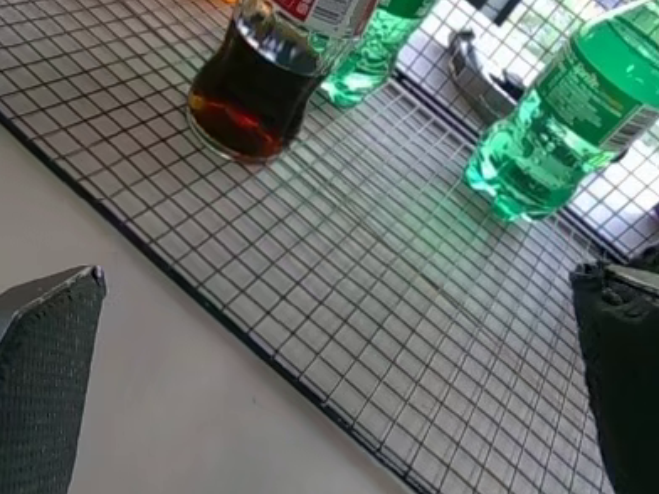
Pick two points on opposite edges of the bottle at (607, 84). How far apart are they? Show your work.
Physical span ≈ 6.0 cm
Edges: (566, 43), (650, 127)
Span in the image = sqrt((650 - 566)^2 + (127 - 43)^2) = 119 px
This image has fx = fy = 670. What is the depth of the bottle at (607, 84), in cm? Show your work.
Distance from the camera = focal length * physical span / span in the image = 670 * 6.0 / 119 = 33.8 cm
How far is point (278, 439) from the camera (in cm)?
21.8
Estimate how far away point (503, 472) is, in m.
0.251
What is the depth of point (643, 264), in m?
0.367
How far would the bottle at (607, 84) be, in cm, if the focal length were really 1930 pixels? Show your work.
Distance from the camera = focal length * physical span / span in the image = 1930 * 6.0 / 119 = 97.3 cm
